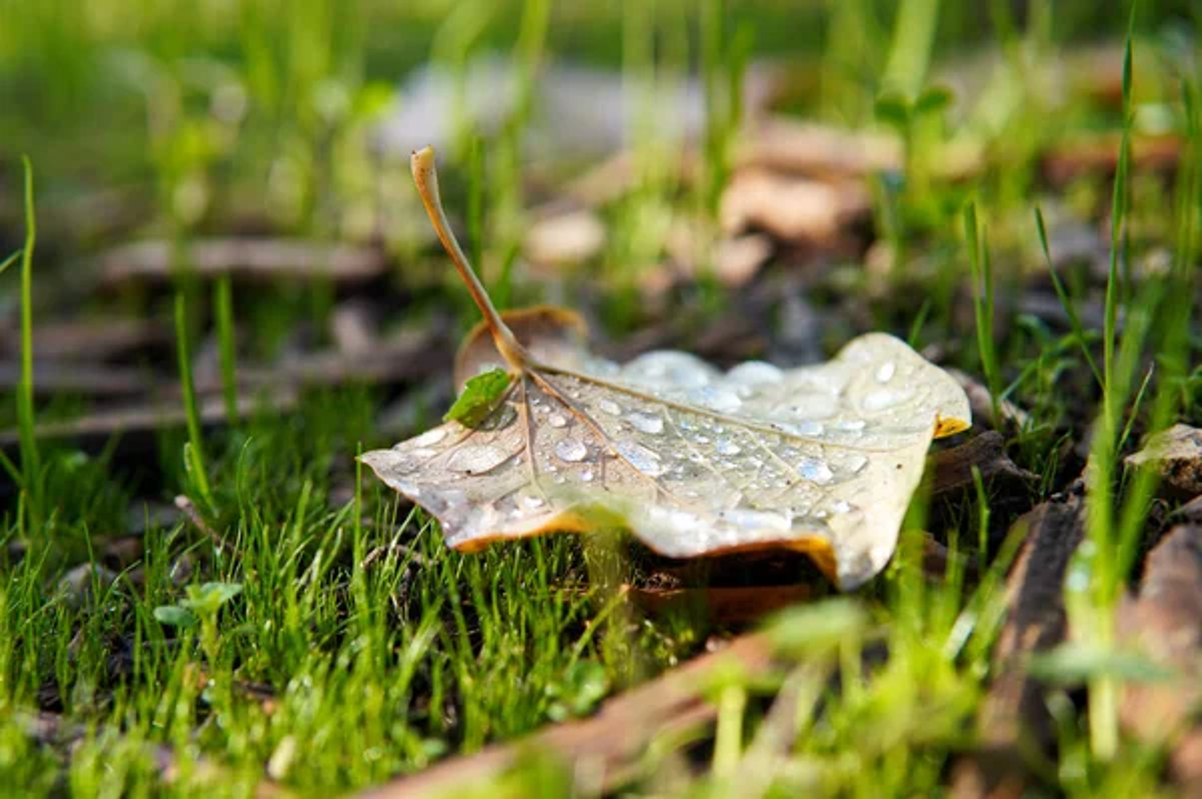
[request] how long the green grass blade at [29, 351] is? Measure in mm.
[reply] ~45 mm.
